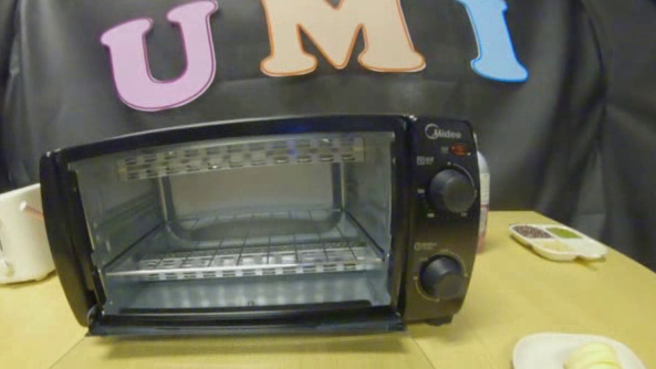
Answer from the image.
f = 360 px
Input: I'd like the distance from the camera to the small divided dish at 556,242.
(A) 52.2cm (B) 110.1cm (C) 24.8cm
Output: A
Input: Measure the small divided dish at 556,242 to the black toaster oven at 264,220, straight line.
(A) 77.0cm (B) 48.0cm
Output: B
Input: Between the white toaster at 12,232 and the surface at 509,81, what's the distance?
(A) 103.0cm (B) 196.5cm
Output: A
Input: Can you tell if the white toaster at 12,232 is more than 60cm away from the camera?
(A) No (B) Yes
Output: A
Input: Depth estimate for the surface at 139,103, please.
(A) 71.6cm (B) 40.0cm
Output: A
Input: Which is the more faraway one, the black toaster oven at 264,220 or the surface at 121,292?
(A) the surface at 121,292 (B) the black toaster oven at 264,220
Output: B
